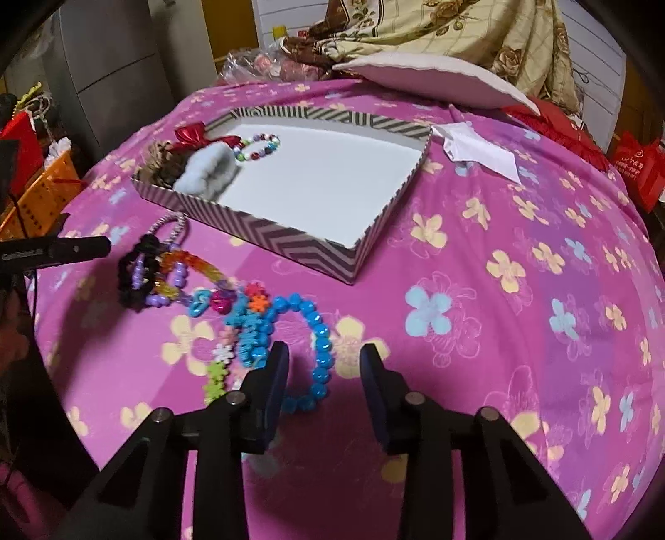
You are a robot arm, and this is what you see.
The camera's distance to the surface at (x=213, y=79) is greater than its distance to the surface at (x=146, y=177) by 34.3 in.
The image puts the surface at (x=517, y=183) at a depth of 9.4 in.
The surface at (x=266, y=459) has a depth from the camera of 4.5 in.
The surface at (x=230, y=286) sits 7.0 in from the camera.
